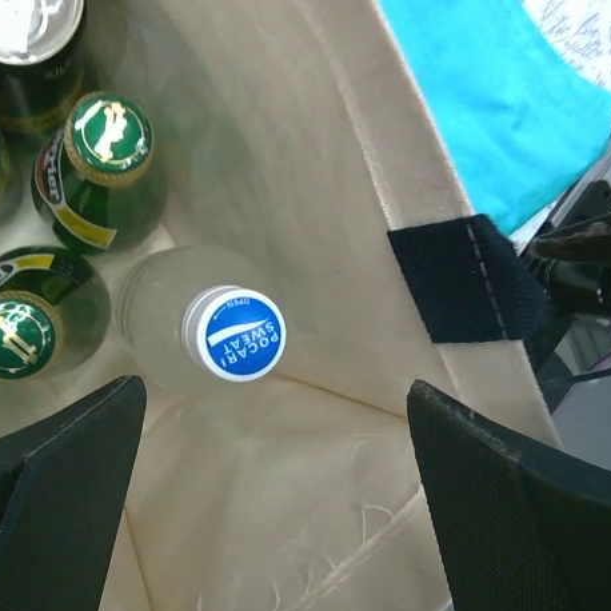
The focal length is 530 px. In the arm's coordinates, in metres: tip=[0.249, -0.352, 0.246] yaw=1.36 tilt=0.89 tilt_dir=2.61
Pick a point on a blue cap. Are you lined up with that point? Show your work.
Blue cap: pixel (238, 334)
Going straight down, the gripper lands at: (252, 379)
Gap right in the image ≈ -0.005 m
Gap up in the image ≈ 0.014 m
Image right, in the arm's axes = (cos(yaw), sin(yaw)) = (cos(1.36), sin(1.36)) = (0.209, 0.978)
Image up, in the arm's axes = (-sin(yaw), cos(yaw)) = (-0.978, 0.209)
Move = gap right × image right + gap up × image up = -0.005 × (0.209, 0.978) + 0.014 × (-0.978, 0.209) = (-0.015, -0.002) m
Target = tip + move = (0.249, -0.352) + (-0.015, -0.002) = (0.234, -0.354) m
Length of the move = √((-0.015)² + (-0.002)²) = 0.015 m
Lined up (within 0.02 m)? 0.015 < 0.02, so yes
